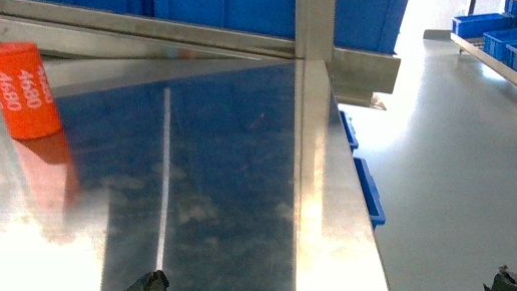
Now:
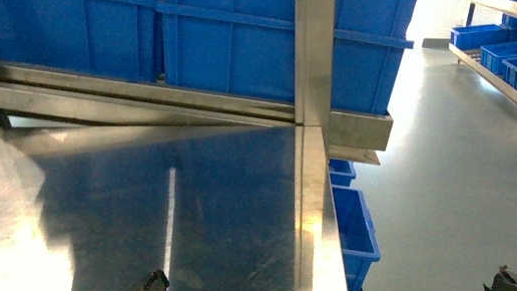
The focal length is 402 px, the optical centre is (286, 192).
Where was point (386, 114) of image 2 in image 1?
[393, 54]
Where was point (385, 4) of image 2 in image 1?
out of view
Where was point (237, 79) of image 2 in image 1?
[233, 13]
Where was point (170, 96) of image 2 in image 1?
[160, 29]
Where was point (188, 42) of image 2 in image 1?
out of view
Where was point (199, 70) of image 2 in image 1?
[192, 2]
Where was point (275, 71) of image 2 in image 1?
[273, 3]
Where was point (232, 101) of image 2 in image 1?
[227, 35]
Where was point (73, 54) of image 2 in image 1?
out of view
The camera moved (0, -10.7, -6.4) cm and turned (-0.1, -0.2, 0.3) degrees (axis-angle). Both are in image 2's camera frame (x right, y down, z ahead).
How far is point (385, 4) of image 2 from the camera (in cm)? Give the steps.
Same point in image 1: out of view, so can't triangulate
Depth ~ 71.7 cm
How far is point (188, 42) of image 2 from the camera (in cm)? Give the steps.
Same point in image 1: out of view, so can't triangulate
Depth ~ 76.5 cm
